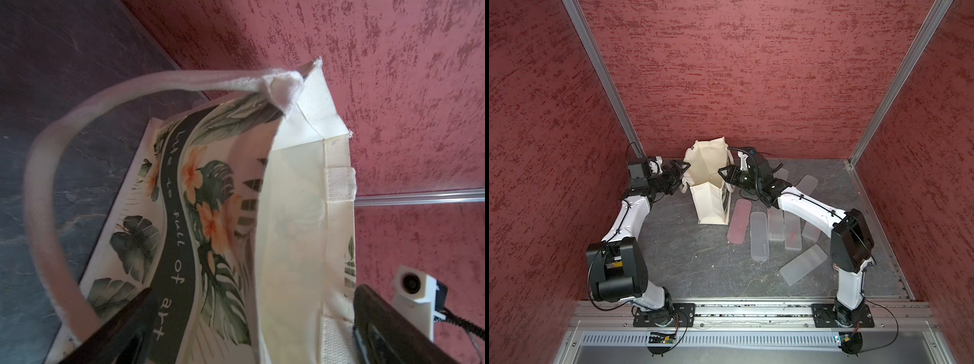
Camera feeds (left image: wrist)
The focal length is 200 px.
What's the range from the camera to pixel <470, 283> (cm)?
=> Roughly 64.1 cm
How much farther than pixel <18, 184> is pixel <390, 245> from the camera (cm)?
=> Roughly 57.4 cm
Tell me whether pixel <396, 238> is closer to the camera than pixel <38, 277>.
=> No
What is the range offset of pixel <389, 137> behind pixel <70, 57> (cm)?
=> Roughly 23.6 cm
